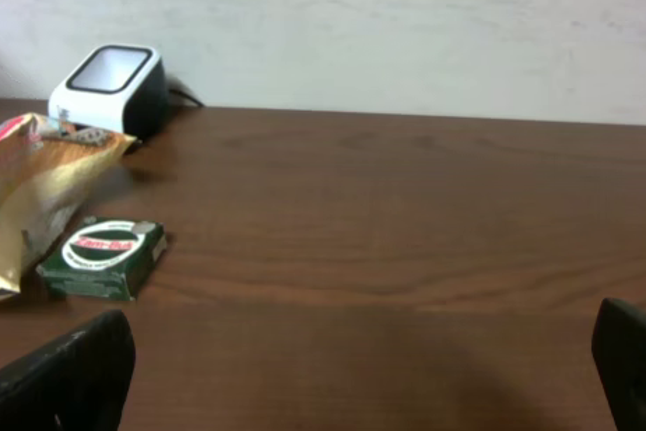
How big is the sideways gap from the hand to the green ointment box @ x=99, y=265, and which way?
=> left 177 millimeters
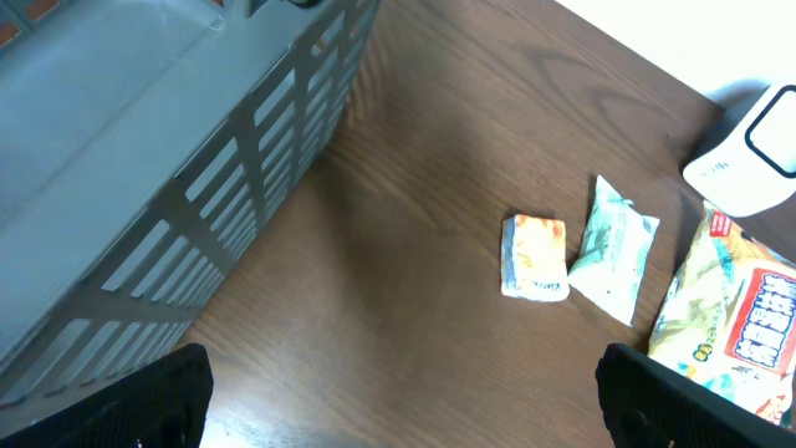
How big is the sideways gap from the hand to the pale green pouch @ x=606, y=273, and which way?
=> right 186 millimeters
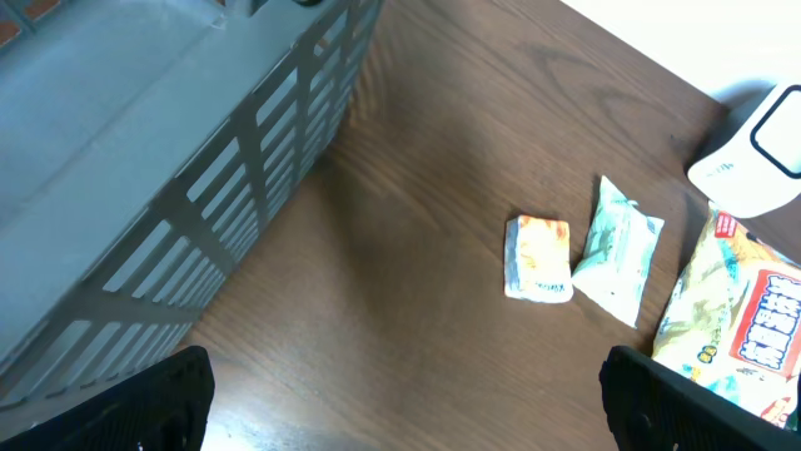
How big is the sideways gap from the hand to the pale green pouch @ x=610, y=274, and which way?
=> right 186 millimeters
